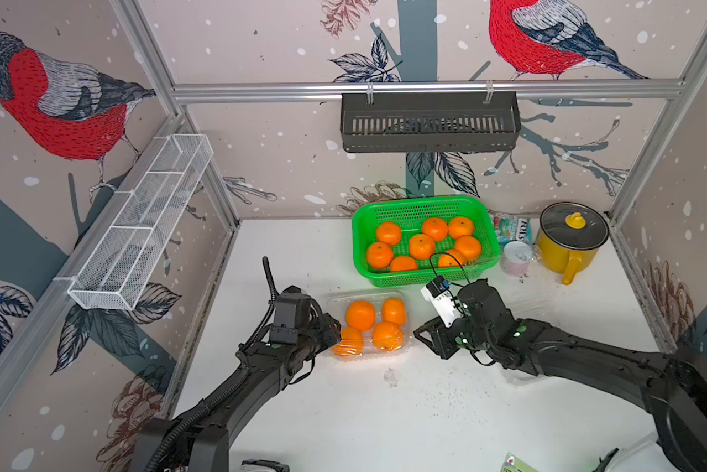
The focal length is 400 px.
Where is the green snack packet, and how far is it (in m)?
(511, 227), 1.160 m
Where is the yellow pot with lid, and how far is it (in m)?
(570, 233), 1.026 m
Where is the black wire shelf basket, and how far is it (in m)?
(375, 122), 1.078 m
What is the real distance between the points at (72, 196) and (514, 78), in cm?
93.6
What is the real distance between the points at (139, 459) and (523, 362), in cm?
51.3
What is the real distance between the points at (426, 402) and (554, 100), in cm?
78.2
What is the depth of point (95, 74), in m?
0.747
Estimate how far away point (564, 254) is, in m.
1.007
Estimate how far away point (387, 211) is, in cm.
115.0
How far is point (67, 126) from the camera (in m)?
0.688
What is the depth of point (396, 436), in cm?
83.2
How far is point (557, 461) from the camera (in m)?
0.807
